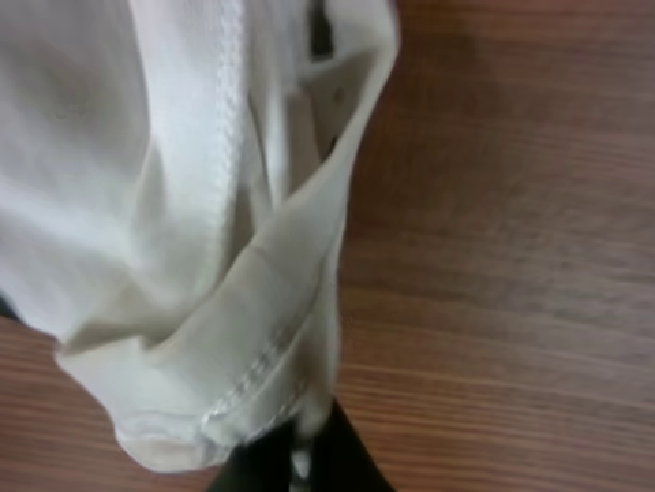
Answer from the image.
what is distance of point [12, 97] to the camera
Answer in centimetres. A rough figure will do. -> 13 cm
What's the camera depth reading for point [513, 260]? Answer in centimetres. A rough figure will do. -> 15 cm
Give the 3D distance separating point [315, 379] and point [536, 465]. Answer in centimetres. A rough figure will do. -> 15 cm
